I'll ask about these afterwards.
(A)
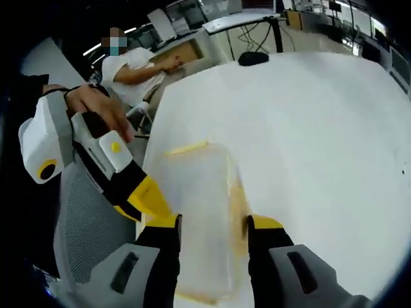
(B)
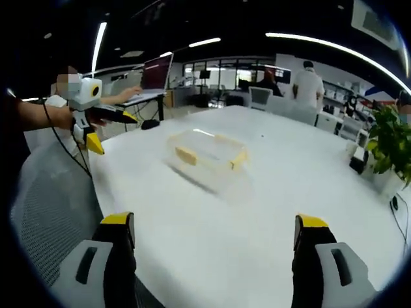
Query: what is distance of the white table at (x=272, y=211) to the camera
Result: ~21.6 cm
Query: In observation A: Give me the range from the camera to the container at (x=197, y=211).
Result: ~19.3 cm
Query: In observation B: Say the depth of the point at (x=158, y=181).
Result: ~29.1 cm
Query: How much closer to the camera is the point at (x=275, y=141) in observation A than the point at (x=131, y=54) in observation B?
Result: 366.1 cm
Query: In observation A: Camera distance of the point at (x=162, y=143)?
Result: ~30.1 cm
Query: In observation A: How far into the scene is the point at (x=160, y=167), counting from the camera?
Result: ~26.7 cm
